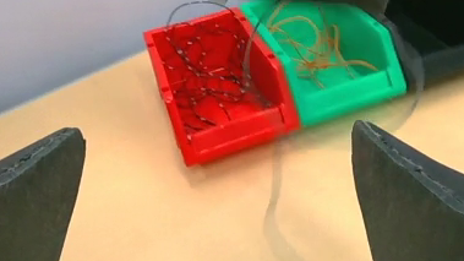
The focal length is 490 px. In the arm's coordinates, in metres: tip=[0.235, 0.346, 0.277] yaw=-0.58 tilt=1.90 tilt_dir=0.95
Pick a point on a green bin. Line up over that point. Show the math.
Green bin: pixel (347, 101)
Going straight down, the gripper lands: below the image
Error right in the image ≈ 0.093 m
Error up in the image ≈ 0.289 m
Image right, in the arm's axes = (cos(yaw), sin(yaw)) = (cos(-0.58), sin(-0.58)) = (0.836, -0.548)
Image up, in the arm's axes = (-sin(yaw), cos(yaw)) = (0.548, 0.836)
Move = error right * image right + error up * image up = 0.093 * (0.836, -0.548) + 0.289 * (0.548, 0.836) = (0.236, 0.191) m
Goal = tip + move = (0.235, 0.346) + (0.236, 0.191) = (0.471, 0.537) m
Length of the move = sqrt(0.236^2 + 0.191^2) = 0.304 m
Already lined up (within 0.02 m)? 0.304 >= 0.02, so no
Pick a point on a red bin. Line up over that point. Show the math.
Red bin: pixel (230, 142)
Going straight down, the gripper lands: below the image
Error right in the image ≈ -0.028 m
Error up in the image ≈ 0.248 m
Image right, in the arm's axes = (cos(yaw), sin(yaw)) = (cos(-0.58), sin(-0.58)) = (0.836, -0.548)
Image up, in the arm's axes = (-sin(yaw), cos(yaw)) = (0.548, 0.836)
Move = error right * image right + error up * image up = -0.028 * (0.836, -0.548) + 0.248 * (0.548, 0.836) = (0.112, 0.223) m
Goal = tip + move = (0.235, 0.346) + (0.112, 0.223) = (0.347, 0.569) m
Length of the move = sqrt(0.112^2 + 0.223^2) = 0.250 m
Already lined up (within 0.02 m)? 0.250 >= 0.02, so no
